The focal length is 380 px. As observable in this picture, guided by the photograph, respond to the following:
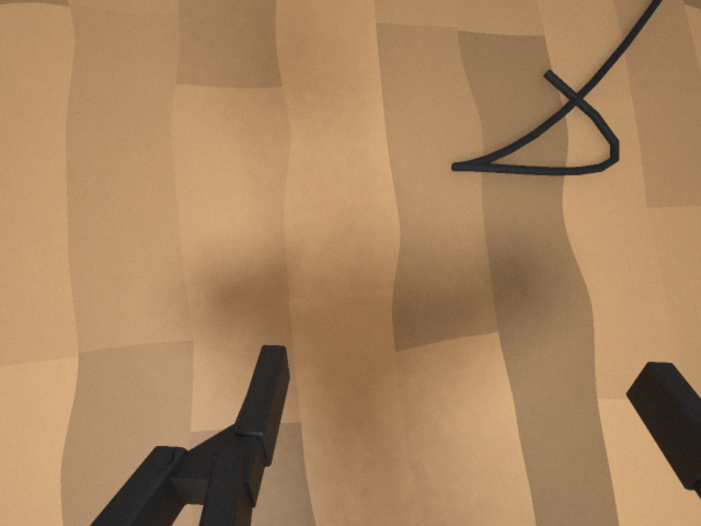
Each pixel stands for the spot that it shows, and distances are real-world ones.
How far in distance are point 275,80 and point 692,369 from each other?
0.294 metres

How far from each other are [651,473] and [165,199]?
0.998 feet

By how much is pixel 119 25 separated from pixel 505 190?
0.231 m

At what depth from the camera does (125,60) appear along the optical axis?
20.2cm

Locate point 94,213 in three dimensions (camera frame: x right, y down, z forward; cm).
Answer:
(-12.8, -2.5, 19.0)

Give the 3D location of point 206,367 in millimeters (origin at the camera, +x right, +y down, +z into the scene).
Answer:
(-71, 52, 189)

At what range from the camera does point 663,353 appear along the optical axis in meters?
0.224

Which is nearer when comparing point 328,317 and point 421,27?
point 328,317

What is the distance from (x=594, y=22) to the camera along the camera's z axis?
245 mm

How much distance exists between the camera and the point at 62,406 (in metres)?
0.178

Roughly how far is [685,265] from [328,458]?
24.0cm

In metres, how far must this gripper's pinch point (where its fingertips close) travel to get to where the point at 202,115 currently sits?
0.181

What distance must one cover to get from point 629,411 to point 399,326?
5.60 inches

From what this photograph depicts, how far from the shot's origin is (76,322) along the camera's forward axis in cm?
18.3

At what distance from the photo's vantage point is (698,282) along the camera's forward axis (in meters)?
0.232

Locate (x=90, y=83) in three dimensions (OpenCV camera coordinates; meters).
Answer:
(-0.135, -0.093, 0.198)

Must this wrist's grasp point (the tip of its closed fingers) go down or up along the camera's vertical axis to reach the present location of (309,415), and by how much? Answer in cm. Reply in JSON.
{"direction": "down", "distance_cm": 4.4}

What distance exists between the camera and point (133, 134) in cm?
19.8

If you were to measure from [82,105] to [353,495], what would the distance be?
24.2 centimetres

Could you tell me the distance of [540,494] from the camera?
8.03 inches

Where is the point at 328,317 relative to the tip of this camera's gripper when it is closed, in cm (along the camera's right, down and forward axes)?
(-4.6, -0.5, 8.1)

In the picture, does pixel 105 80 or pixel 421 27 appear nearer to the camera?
pixel 105 80

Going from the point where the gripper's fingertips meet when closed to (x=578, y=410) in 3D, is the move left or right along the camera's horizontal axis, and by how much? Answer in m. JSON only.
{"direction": "right", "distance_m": 0.094}

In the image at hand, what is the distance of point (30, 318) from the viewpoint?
0.181 metres
